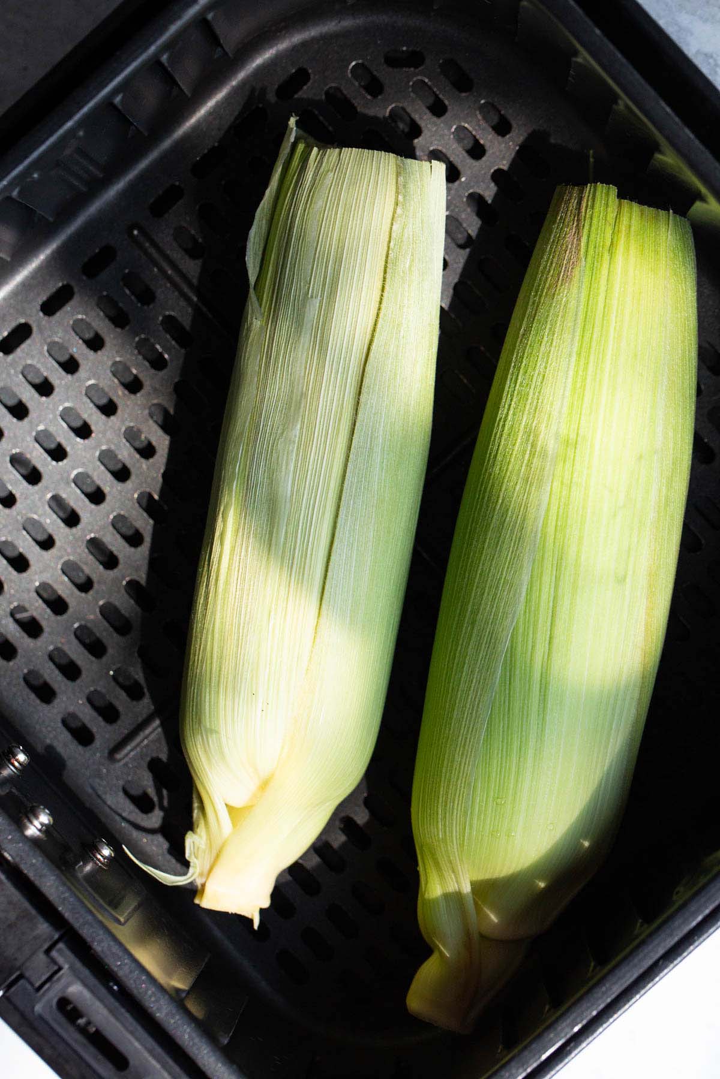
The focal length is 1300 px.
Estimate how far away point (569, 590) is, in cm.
32.8
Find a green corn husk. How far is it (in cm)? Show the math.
Pixel: (557, 593)
Opposite edges: (467, 1027), (635, 205)
Size in the image = sqrt((635 - 467)^2 + (1027 - 205)^2) = 839 px
Real size: about 21.5 cm
Distance = focal length * real size / size in the image = 1300 * 21.5 / 839 = 33.3 cm
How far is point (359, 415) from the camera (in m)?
0.337
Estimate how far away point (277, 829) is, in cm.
34.4
